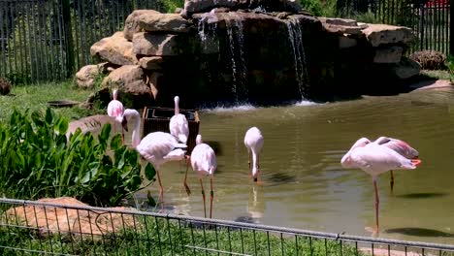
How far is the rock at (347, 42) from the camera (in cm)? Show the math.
Endpoints: (338, 42), (357, 42)
Real size: about 32.8 cm
Apparent size = 357 - 338 = 19 px
Focal length: about 760 px
Depth = focal length * real size / apparent size = 760 * 32.8 / 19 = 1312.0 cm
